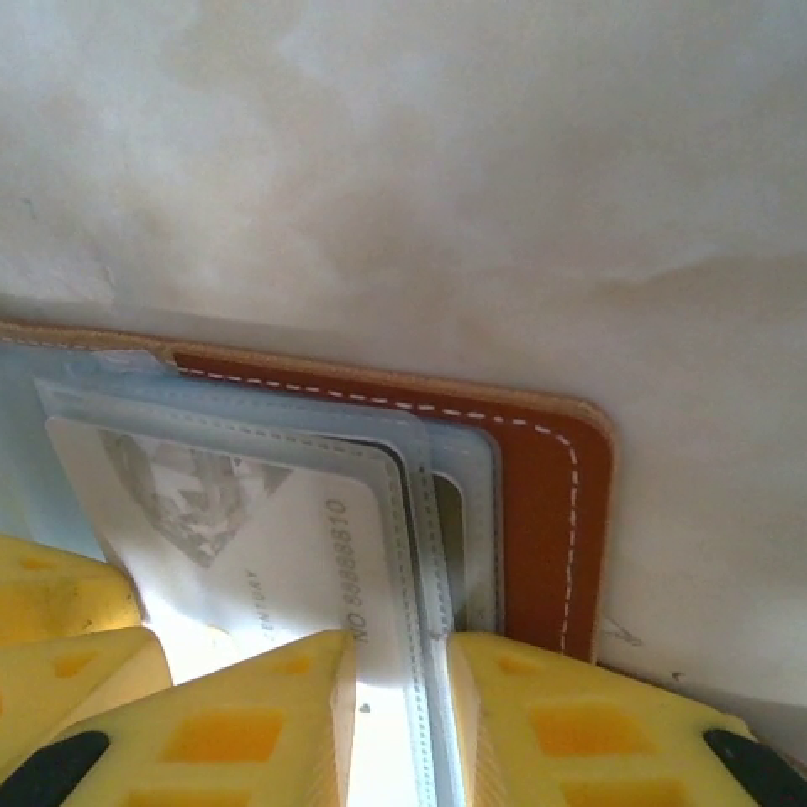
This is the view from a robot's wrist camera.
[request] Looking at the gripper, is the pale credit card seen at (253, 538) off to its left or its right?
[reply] Left.
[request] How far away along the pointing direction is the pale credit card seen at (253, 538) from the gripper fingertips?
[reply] 0.3 inches from the fingertips.
